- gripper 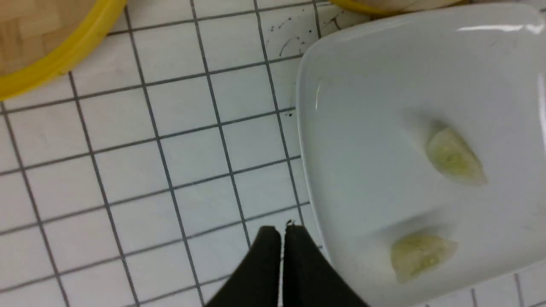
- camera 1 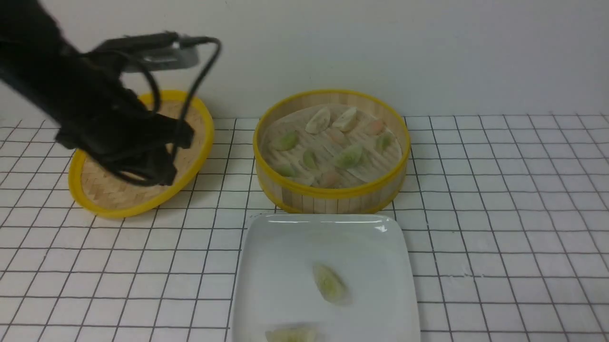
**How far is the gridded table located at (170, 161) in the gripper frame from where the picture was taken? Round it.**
~27 cm

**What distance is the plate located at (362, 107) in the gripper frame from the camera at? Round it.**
~30 cm

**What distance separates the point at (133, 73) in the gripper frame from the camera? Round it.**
~26 cm

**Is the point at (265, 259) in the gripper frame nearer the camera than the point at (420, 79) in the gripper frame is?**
Yes

